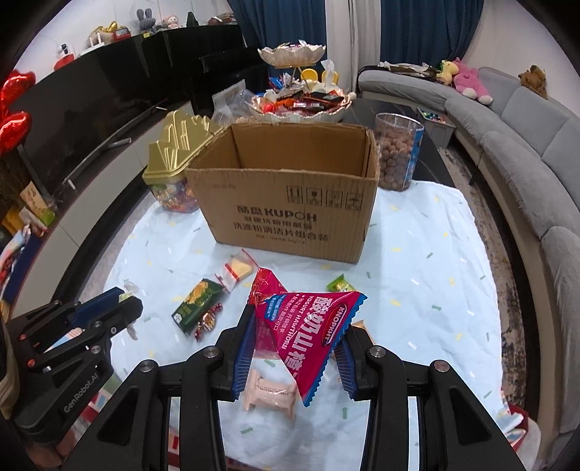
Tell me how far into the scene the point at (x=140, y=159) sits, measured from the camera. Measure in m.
1.077 metres.

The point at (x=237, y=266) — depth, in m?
0.324 metres.

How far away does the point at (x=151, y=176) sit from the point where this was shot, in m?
0.363 metres.

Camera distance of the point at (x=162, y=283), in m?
0.326 metres.

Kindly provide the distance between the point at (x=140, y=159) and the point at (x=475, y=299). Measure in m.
1.620 metres.

